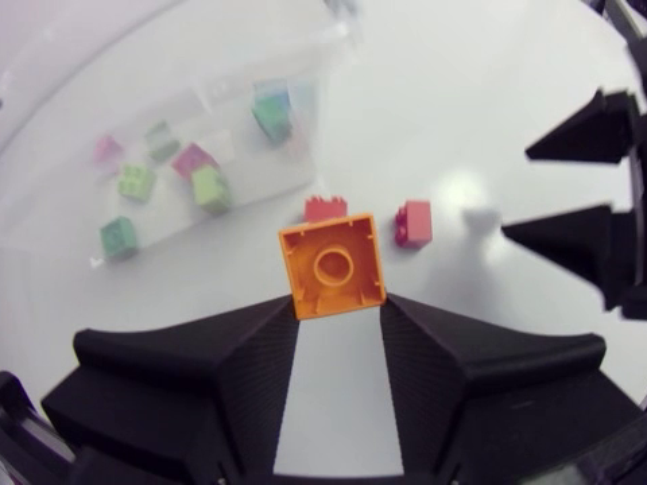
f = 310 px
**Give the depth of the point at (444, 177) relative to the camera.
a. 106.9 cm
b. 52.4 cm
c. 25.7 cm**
c.

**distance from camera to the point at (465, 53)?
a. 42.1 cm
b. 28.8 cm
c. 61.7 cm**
b.

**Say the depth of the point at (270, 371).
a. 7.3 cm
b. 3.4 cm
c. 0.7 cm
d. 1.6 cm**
a.

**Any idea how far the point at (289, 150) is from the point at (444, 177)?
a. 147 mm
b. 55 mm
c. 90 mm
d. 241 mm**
a.

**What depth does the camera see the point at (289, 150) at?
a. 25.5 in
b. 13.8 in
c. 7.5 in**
c.

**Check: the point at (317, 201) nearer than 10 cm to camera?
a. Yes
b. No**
b.

